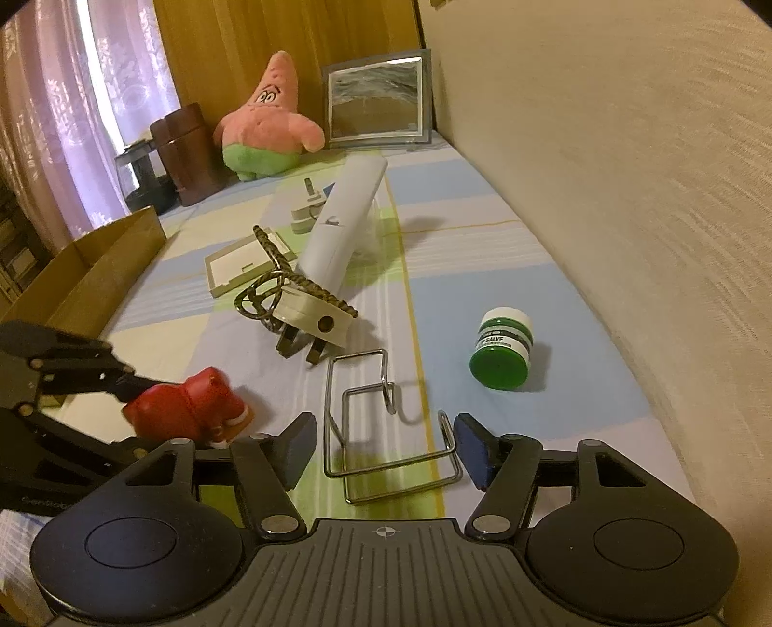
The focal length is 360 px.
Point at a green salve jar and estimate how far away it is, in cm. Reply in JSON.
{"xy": [502, 354], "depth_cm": 16.8}
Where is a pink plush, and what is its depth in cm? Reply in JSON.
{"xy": [265, 125], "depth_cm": 50.1}
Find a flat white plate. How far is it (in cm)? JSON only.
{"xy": [241, 265], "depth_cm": 34.2}
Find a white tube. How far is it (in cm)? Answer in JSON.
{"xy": [347, 217], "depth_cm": 26.7}
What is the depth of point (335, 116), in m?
0.569
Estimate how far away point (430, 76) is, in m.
0.467
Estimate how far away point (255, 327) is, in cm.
26.1
